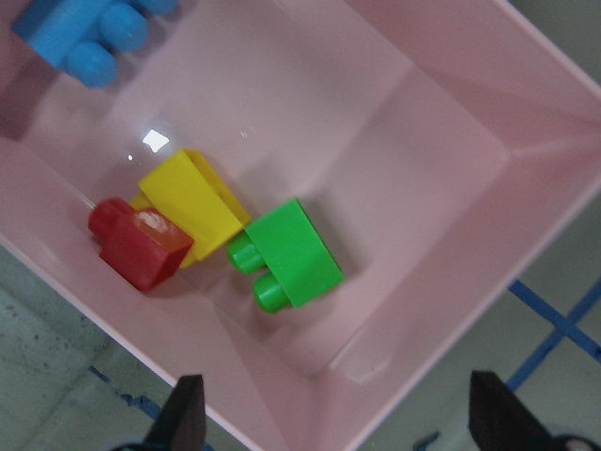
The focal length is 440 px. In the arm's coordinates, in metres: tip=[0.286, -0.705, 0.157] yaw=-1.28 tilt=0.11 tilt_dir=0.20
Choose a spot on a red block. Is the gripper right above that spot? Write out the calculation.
Red block: pixel (145, 246)
Going straight down, the gripper lands at: (317, 304)
Offset right in the image ≈ -0.104 m
Offset up in the image ≈ 0.048 m
Image right, in the arm's axes = (cos(yaw), sin(yaw)) = (cos(-1.28), sin(-1.28)) = (0.287, -0.958)
Image up, in the arm's axes = (-sin(yaw), cos(yaw)) = (0.958, 0.287)
Move = offset right × image right + offset up × image up = -0.104 × (0.287, -0.958) + 0.048 × (0.958, 0.287) = (0.016, 0.113) m
Target = tip + move = (0.286, -0.705) + (0.016, 0.113) = (0.302, -0.592) m
Distance to move = √(0.016² + 0.113²) = 0.114 m
Lined up (within 0.02 m)? 0.114 ≥ 0.02, so no
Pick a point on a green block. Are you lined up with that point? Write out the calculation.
Green block: pixel (283, 243)
Going straight down, the gripper lands at: (317, 304)
Offset right in the image ≈ -0.023 m
Offset up in the image ≈ 0.046 m
Image right, in the arm's axes = (cos(yaw), sin(yaw)) = (cos(-1.28), sin(-1.28)) = (0.287, -0.958)
Image up, in the arm's axes = (-sin(yaw), cos(yaw)) = (0.958, 0.287)
Move = offset right × image right + offset up × image up = -0.023 × (0.287, -0.958) + 0.046 × (0.958, 0.287) = (0.037, 0.035) m
Target = tip + move = (0.286, -0.705) + (0.037, 0.035) = (0.323, -0.670) m
Distance to move = √(0.037² + 0.035²) = 0.051 m
Lined up (within 0.02 m)? 0.051 ≥ 0.02, so no
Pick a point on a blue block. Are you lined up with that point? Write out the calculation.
Blue block: pixel (73, 33)
Going straight down, the gripper lands at: (317, 304)
Offset right in the image ≈ -0.152 m
Offset up in the image ≈ 0.182 m
Image right, in the arm's axes = (cos(yaw), sin(yaw)) = (cos(-1.28), sin(-1.28)) = (0.287, -0.958)
Image up, in the arm's axes = (-sin(yaw), cos(yaw)) = (0.958, 0.287)
Move = offset right × image right + offset up × image up = -0.152 × (0.287, -0.958) + 0.182 × (0.958, 0.287) = (0.131, 0.198) m
Target = tip + move = (0.286, -0.705) + (0.131, 0.198) = (0.417, -0.507) m
Distance to move = √(0.131² + 0.198²) = 0.237 m
Lined up (within 0.02 m)? 0.237 ≥ 0.02, so no
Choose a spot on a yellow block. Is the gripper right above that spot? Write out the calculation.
Yellow block: pixel (184, 188)
Going straight down, the gripper lands at: (317, 304)
Offset right in the image ≈ -0.085 m
Offset up in the image ≈ 0.083 m
Image right, in the arm's axes = (cos(yaw), sin(yaw)) = (cos(-1.28), sin(-1.28)) = (0.287, -0.958)
Image up, in the arm's axes = (-sin(yaw), cos(yaw)) = (0.958, 0.287)
Move = offset right × image right + offset up × image up = -0.085 × (0.287, -0.958) + 0.083 × (0.958, 0.287) = (0.055, 0.105) m
Target = tip + move = (0.286, -0.705) + (0.055, 0.105) = (0.341, -0.600) m
Distance to move = √(0.055² + 0.105²) = 0.119 m
Lined up (within 0.02 m)? 0.119 ≥ 0.02, so no
